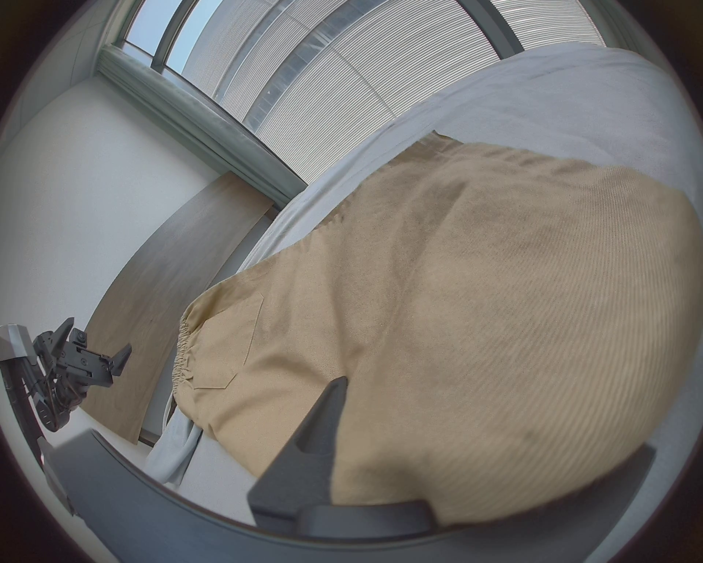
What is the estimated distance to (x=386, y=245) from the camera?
0.144m

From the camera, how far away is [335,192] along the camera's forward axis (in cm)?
34.6

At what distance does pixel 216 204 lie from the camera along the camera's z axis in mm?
907

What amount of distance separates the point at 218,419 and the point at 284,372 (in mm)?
93

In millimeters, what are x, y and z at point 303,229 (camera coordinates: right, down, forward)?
(-90, -99, 348)

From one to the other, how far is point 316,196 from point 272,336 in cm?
37.0

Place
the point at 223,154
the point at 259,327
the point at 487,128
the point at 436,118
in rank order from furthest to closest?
1. the point at 223,154
2. the point at 436,118
3. the point at 259,327
4. the point at 487,128

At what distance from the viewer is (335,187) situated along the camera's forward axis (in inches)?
14.88

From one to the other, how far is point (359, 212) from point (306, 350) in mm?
147

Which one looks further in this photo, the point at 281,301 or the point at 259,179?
the point at 259,179

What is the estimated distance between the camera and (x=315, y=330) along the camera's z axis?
14.1cm

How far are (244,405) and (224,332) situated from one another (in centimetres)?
15.0

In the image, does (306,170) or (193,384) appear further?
(306,170)

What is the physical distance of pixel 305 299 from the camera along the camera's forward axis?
0.561ft

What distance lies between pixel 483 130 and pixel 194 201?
49.26 inches

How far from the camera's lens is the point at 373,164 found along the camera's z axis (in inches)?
11.22

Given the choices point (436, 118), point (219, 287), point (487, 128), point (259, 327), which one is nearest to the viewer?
point (487, 128)

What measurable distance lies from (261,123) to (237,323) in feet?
4.161

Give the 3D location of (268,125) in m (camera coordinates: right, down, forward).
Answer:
(-0.496, -0.940, 0.886)

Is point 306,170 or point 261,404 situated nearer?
point 261,404

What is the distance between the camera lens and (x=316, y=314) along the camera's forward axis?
0.496 ft

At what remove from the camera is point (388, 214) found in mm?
163

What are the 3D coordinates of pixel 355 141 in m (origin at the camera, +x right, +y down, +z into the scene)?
(0.024, -0.756, 0.885)
